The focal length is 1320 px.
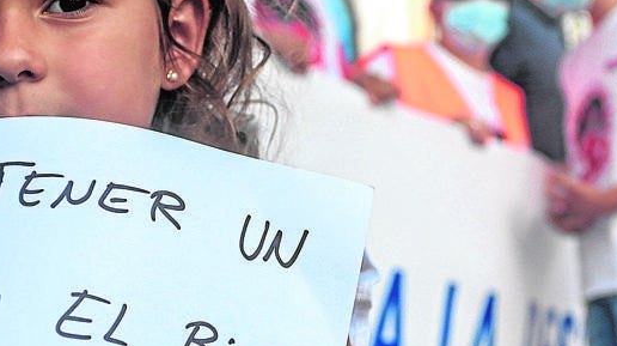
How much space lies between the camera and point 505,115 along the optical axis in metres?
3.56

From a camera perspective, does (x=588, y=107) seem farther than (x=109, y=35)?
Yes

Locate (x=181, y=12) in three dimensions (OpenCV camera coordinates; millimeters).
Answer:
(-123, -155, 1281)

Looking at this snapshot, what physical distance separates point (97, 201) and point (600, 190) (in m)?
2.19

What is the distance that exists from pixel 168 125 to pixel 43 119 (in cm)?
28

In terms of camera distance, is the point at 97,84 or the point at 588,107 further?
the point at 588,107

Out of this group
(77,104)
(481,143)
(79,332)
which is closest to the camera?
(79,332)

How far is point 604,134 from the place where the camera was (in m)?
3.07

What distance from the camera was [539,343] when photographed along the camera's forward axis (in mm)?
3234

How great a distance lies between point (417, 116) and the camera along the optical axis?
287 cm

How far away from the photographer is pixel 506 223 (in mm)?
3123

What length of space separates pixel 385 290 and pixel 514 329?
22.1 inches

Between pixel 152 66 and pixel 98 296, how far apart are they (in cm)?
30

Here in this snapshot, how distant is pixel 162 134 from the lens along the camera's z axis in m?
1.02

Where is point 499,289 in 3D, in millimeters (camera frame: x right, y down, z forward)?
(446, 271, 3079)

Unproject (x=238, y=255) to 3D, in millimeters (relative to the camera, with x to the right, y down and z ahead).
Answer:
(-52, 62, 992)

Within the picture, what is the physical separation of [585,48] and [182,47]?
80.3 inches

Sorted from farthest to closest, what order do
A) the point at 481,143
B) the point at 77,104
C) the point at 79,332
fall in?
the point at 481,143
the point at 77,104
the point at 79,332

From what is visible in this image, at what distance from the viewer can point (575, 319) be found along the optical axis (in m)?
3.38

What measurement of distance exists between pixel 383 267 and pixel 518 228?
1.88 feet

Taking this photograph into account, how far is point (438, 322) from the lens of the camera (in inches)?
112

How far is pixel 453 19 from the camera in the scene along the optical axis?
3.60 meters
